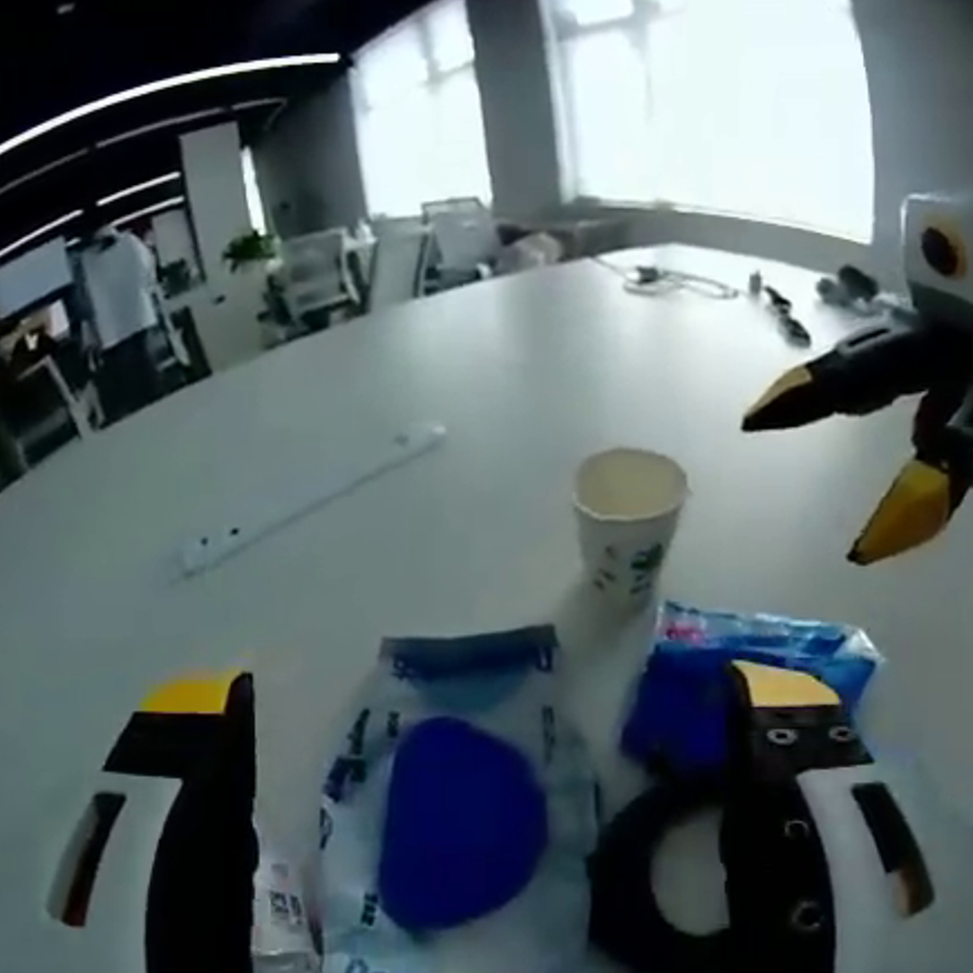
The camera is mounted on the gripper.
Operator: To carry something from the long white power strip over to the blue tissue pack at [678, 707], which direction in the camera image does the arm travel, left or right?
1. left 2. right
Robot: 2. right
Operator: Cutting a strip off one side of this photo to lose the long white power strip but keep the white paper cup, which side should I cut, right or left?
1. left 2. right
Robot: 1. left
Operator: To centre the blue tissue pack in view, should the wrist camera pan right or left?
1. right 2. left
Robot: 1. right
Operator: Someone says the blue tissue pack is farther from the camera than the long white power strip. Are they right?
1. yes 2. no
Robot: 2. no
